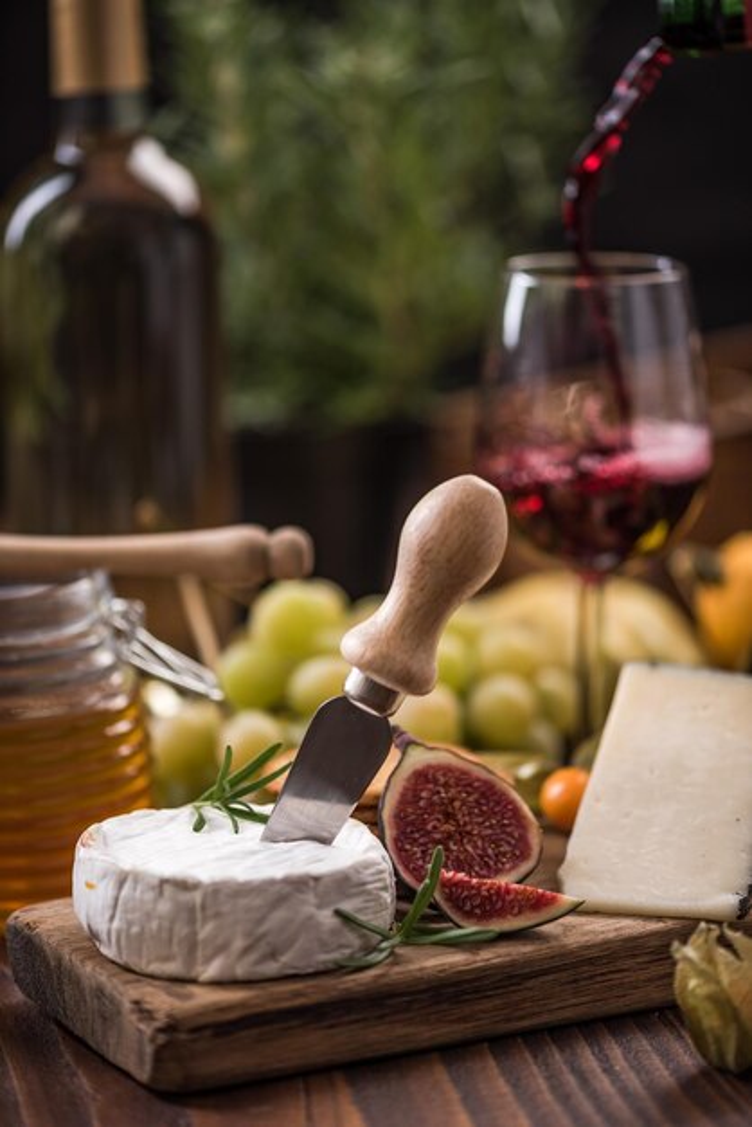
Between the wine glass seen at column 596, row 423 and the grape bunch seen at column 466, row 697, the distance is 123 millimeters.
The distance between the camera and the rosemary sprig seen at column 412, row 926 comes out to 877 millimeters.
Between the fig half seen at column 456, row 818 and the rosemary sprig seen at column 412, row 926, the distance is 65 millimeters.
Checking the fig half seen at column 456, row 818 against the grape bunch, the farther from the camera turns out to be the grape bunch.
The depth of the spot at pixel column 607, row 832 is 928 millimeters.
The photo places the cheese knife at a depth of 856 millimeters.
